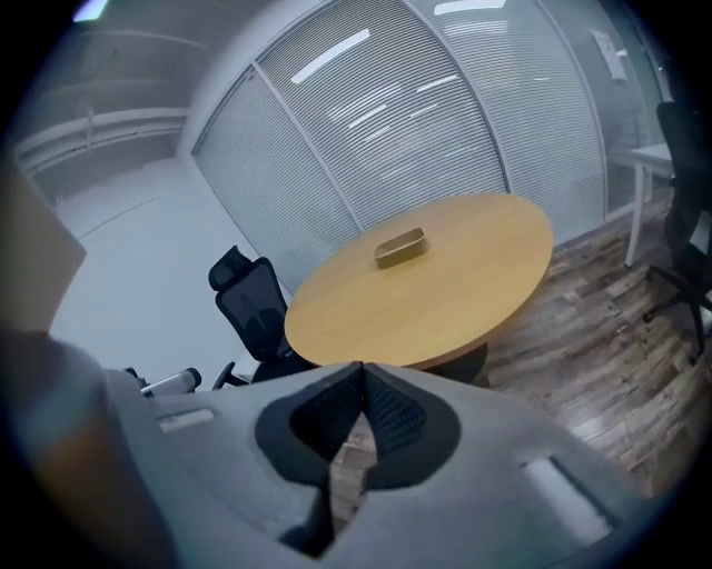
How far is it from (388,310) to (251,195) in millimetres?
1792

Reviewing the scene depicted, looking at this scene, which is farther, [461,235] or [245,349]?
[245,349]

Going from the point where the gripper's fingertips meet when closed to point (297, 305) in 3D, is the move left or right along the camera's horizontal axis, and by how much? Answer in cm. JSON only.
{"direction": "left", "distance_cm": 25.8}

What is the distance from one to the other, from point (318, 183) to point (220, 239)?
118.7cm

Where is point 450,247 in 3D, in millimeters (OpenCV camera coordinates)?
(277, -106, 460)

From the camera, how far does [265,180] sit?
1310 millimetres

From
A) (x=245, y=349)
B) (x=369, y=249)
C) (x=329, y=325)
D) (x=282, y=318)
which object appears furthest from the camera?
(x=245, y=349)

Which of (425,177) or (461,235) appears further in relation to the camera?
(425,177)

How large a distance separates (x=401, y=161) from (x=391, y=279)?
1.072m

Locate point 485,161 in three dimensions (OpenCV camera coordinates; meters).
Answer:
(0.958, -0.904, 0.909)

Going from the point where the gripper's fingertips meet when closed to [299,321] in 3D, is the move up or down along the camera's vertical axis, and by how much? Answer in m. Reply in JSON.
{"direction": "down", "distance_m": 0.088}

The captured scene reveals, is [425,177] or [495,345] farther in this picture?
[425,177]

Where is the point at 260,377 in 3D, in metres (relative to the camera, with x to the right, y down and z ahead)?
(-0.688, 0.679, 1.013)

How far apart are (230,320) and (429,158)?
6.387ft

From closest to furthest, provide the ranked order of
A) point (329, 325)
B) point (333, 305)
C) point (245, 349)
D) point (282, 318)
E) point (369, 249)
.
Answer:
point (329, 325) < point (333, 305) < point (369, 249) < point (282, 318) < point (245, 349)

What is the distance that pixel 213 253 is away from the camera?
1.342m

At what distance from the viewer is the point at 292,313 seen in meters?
0.666

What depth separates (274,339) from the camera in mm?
1118

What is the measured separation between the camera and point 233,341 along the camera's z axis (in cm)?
125.2

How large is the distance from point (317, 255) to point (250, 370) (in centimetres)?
119.1

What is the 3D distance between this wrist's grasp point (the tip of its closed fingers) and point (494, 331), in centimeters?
26.0

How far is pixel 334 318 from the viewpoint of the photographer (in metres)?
0.488

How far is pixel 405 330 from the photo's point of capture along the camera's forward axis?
31.8 cm

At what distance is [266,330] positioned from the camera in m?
1.115

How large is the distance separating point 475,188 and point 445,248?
1058 millimetres

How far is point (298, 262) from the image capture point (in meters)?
1.744

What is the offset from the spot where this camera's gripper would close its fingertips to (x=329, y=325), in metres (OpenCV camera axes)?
(-0.072, 0.070, 0.365)
